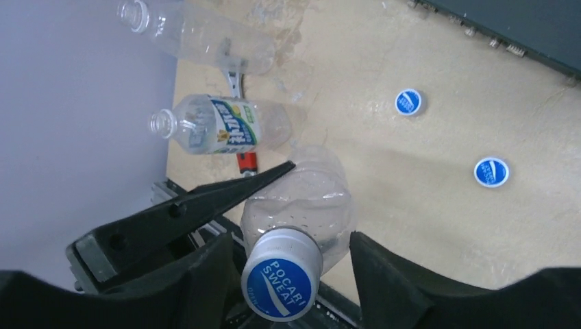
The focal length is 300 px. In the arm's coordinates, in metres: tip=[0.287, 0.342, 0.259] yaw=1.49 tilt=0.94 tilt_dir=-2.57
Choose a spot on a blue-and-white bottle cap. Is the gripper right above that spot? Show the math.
Blue-and-white bottle cap: pixel (282, 273)
Going straight down, the gripper lands at: (429, 192)
Gap right in the image: about 0.022 m (measured in the arm's xy plane; from this camera angle, the point appears left of the landing spot)
Gap up in the image: about -0.001 m
Image right, in the arm's axes = (cos(yaw), sin(yaw)) = (cos(1.49), sin(1.49)) = (0.081, 0.997)
Image up, in the arm's axes = (-sin(yaw), cos(yaw)) = (-0.997, 0.081)
Move = gap right * image right + gap up * image up = 0.022 * (0.081, 0.997) + (-0.001) * (-0.997, 0.081) = (0.003, 0.022) m
Goal = tip + move = (0.287, 0.342) + (0.003, 0.022) = (0.290, 0.364) m
Length of the move = sqrt(0.003^2 + 0.022^2) = 0.022 m
Lined up (within 0.02 m)? 0.022 >= 0.02, so no
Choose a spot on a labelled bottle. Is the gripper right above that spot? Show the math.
Labelled bottle: pixel (220, 123)
Going straight down, the gripper lands at: (429, 192)
Gap right in the image: about -0.191 m
Gap up in the image: about 0.080 m
Image right, in the arm's axes = (cos(yaw), sin(yaw)) = (cos(1.49), sin(1.49)) = (0.081, 0.997)
Image up, in the arm's axes = (-sin(yaw), cos(yaw)) = (-0.997, 0.081)
Move = gap right * image right + gap up * image up = -0.191 * (0.081, 0.997) + 0.080 * (-0.997, 0.081) = (-0.095, -0.184) m
Goal = tip + move = (0.287, 0.342) + (-0.095, -0.184) = (0.192, 0.158) m
Length of the move = sqrt((-0.095)^2 + (-0.184)^2) = 0.207 m
Lined up (within 0.02 m)? 0.207 >= 0.02, so no
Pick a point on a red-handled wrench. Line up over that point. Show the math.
Red-handled wrench: pixel (247, 161)
Going straight down, the gripper lands at: (429, 192)
Gap right in the image: about -0.279 m
Gap up in the image: about 0.034 m
Image right, in the arm's axes = (cos(yaw), sin(yaw)) = (cos(1.49), sin(1.49)) = (0.081, 0.997)
Image up, in the arm's axes = (-sin(yaw), cos(yaw)) = (-0.997, 0.081)
Move = gap right * image right + gap up * image up = -0.279 * (0.081, 0.997) + 0.034 * (-0.997, 0.081) = (-0.056, -0.275) m
Goal = tip + move = (0.287, 0.342) + (-0.056, -0.275) = (0.231, 0.067) m
Length of the move = sqrt((-0.056)^2 + (-0.275)^2) = 0.281 m
Already lined up (within 0.02 m)? 0.281 >= 0.02, so no
